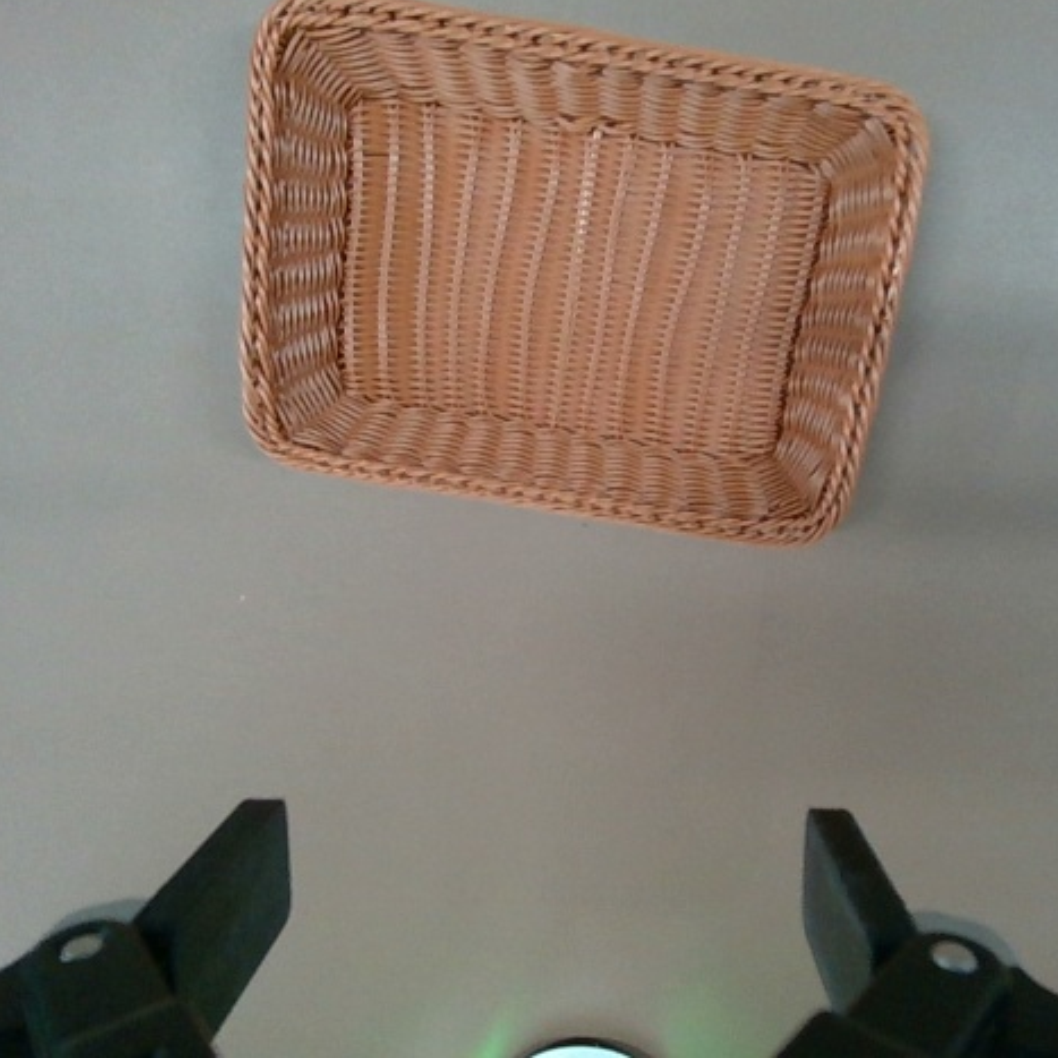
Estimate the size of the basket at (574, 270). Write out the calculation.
True size ≈ 34.5 cm
Opposite edges: (248, 217), (892, 324)
Apparent size = √((892 − 248)² + (324 − 217)²) = 653 px
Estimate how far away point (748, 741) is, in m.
0.608
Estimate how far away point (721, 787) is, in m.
0.620
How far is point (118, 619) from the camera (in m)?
0.597
